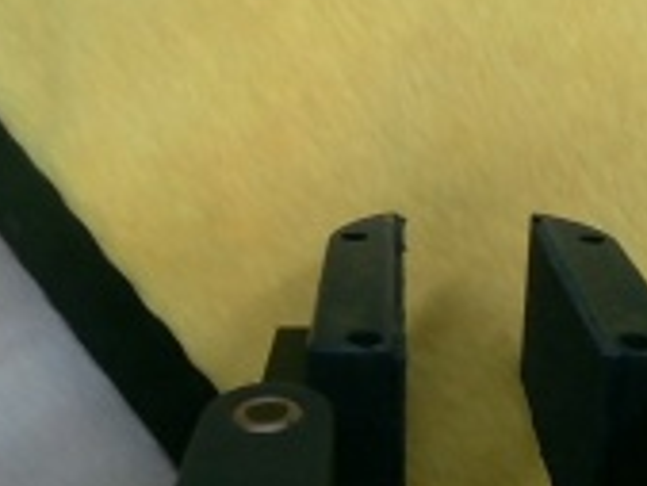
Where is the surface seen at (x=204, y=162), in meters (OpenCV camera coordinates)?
(-0.019, -0.013, 0.141)

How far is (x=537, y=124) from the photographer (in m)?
0.141

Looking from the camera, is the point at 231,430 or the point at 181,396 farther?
the point at 181,396

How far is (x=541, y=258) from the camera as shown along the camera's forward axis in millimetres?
94

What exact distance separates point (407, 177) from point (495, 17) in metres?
0.037

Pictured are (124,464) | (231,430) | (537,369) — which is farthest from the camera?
(124,464)

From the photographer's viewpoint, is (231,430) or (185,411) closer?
(231,430)

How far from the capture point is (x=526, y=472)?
10.5cm

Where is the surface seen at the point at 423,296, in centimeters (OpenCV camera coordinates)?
(1.5, 0.8, 12.7)

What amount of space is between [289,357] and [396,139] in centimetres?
6.4

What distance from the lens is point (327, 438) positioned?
6.8cm

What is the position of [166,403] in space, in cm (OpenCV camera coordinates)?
(-2.3, 2.4, 12.4)

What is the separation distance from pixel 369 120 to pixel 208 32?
34 millimetres

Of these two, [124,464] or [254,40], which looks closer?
[124,464]

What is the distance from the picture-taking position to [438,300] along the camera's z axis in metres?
0.123

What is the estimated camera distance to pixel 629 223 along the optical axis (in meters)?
0.134

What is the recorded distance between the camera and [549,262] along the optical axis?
0.090 metres

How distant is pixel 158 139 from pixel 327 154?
2.9cm

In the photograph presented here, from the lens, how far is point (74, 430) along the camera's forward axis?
0.406ft

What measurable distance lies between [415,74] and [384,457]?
8.5 centimetres

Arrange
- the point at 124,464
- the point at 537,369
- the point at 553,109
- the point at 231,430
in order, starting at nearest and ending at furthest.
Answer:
1. the point at 231,430
2. the point at 537,369
3. the point at 124,464
4. the point at 553,109

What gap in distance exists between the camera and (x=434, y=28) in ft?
0.489

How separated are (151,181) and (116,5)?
1.44 inches
